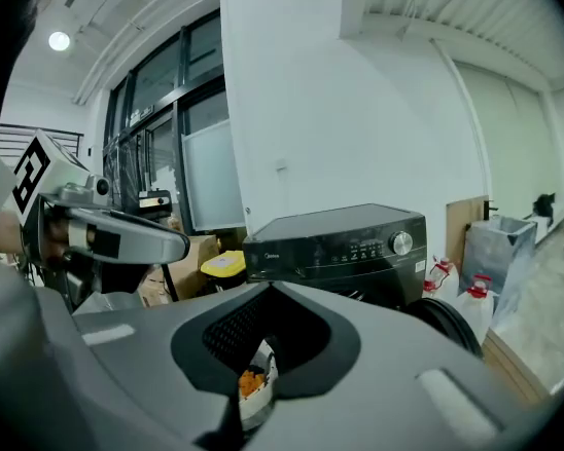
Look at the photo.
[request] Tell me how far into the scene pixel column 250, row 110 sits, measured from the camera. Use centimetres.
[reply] Somewhere near 108.2 centimetres.
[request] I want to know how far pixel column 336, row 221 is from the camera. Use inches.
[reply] Depth: 22.1 inches.
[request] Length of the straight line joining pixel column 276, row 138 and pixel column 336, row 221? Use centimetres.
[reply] Estimated: 89.8 centimetres.
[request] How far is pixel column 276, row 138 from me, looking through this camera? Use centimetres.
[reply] Estimated at 110.4 centimetres.
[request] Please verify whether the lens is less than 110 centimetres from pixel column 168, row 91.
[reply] No
